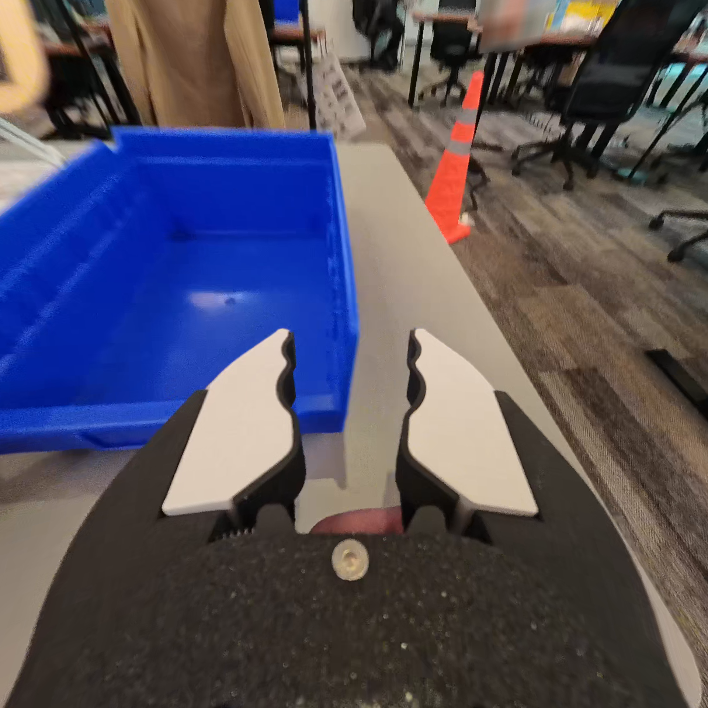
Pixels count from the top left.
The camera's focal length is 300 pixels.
1. Where along the depth axis is the orange traffic cone at pixel (455, 165), counting from the camera? Tell me briefly.
The camera is 147.0 cm from the orange traffic cone at pixel (455, 165).
2. Estimate the camera's range to the point at (336, 321). Tell me briefly.
18.7 cm from the camera.
3. Estimate the distance that separates the orange traffic cone at pixel (455, 165) and the point at (691, 477). Tell me briefly.
I get 152.7 cm.
4. How far away from the viewer does the point at (290, 386) sit? Tell me briefly.
Looks like 10.1 cm.
